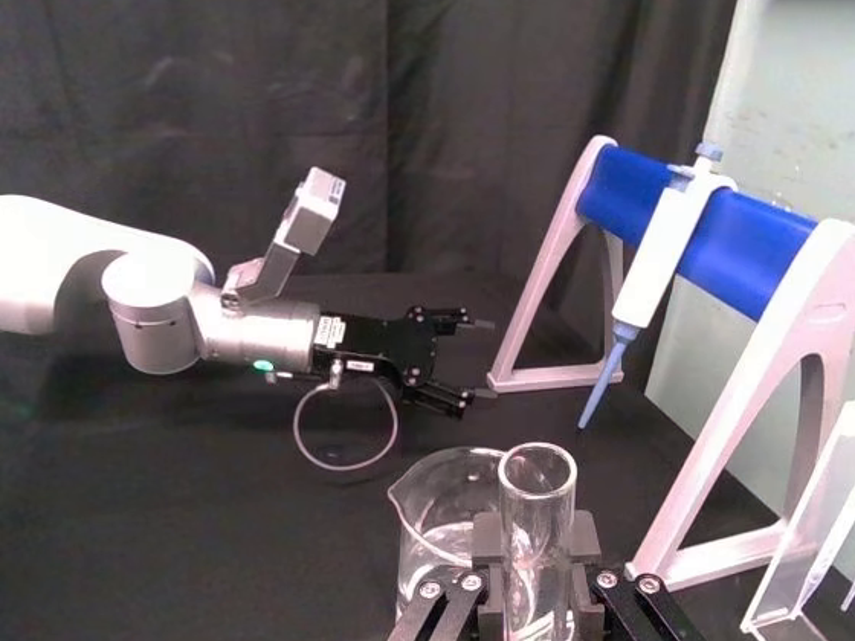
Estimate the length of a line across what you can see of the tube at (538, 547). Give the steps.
Real size ≈ 1.6 cm
Edges: (503, 547), (570, 547)
Size in the image = 570 - 503 = 67 px
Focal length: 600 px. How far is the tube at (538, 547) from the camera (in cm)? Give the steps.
Distance from the camera = focal length · real size / size in the image = 600 · 1.6 / 67 = 14.3 cm
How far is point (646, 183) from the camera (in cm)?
49.6
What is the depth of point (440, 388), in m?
0.476
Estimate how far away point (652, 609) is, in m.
0.129
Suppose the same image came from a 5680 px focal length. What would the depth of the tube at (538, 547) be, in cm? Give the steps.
Distance from the camera = focal length · real size / size in the image = 5680 · 1.6 / 67 = 135.6 cm
